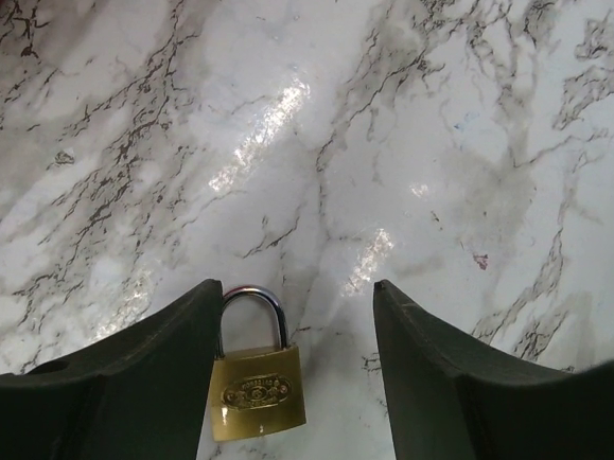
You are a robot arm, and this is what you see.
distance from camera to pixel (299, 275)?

I'd estimate 17.6 cm.

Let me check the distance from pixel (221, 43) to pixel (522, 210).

It comes to 15.9 cm.

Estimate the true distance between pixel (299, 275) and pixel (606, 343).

16.2 cm

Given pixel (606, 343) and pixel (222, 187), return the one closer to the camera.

Pixel (222, 187) is nearer the lens.

